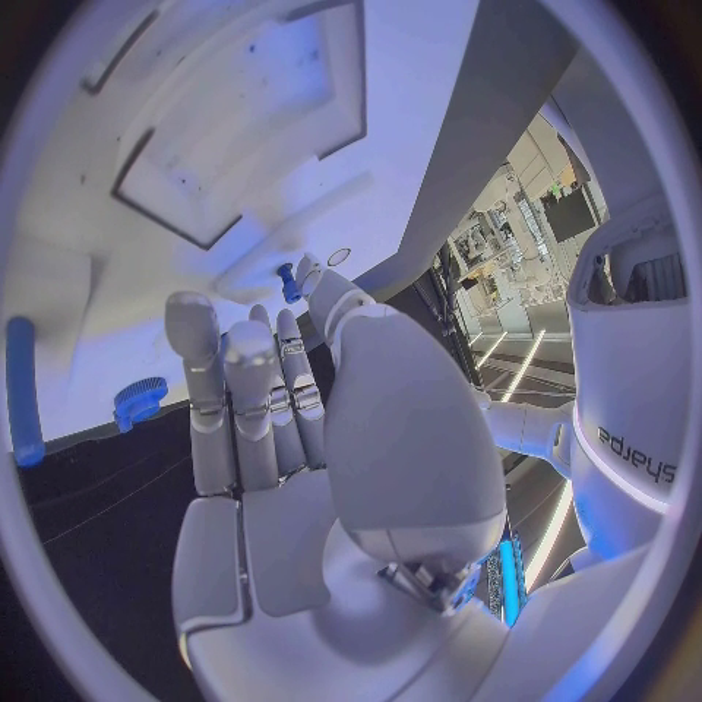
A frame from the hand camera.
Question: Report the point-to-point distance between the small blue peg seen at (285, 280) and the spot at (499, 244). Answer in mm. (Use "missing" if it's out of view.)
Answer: Roughly 3629 millimeters

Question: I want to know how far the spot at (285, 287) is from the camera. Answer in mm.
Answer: Roughly 125 millimeters

